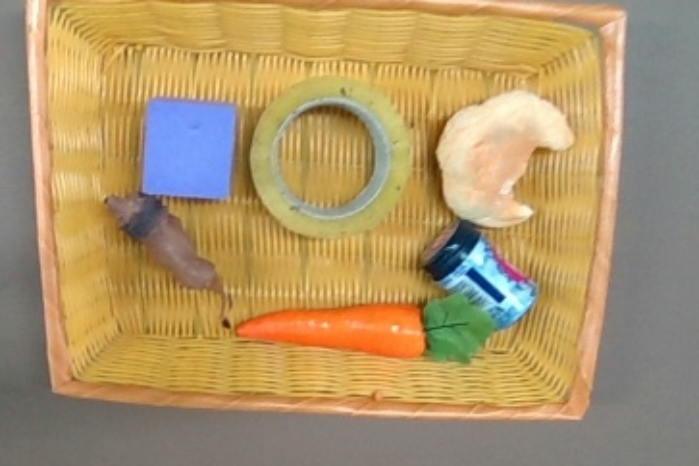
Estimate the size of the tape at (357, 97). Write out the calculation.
True size ≈ 10.8 cm
Edge pixels: (331, 77), (331, 237)
Apparent size = 237 − 77 = 160 px
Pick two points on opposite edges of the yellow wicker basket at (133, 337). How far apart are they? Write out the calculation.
True size ≈ 39.3 cm
Edge pixels: (36, 188), (613, 213)
Apparent size = √((613 − 36)² + (213 − 188)²) = 578 px
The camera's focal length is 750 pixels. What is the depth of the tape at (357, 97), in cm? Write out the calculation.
Depth = focal length × true size / apparent size = 750 × 10.8 / 160 = 50.6 cm
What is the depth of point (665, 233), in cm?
57.1
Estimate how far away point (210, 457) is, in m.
0.613
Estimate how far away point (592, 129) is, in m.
0.507
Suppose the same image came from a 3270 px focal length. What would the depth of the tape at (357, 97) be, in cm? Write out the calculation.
Depth = focal length × true size / apparent size = 3270 × 10.8 / 160 = 220.7 cm
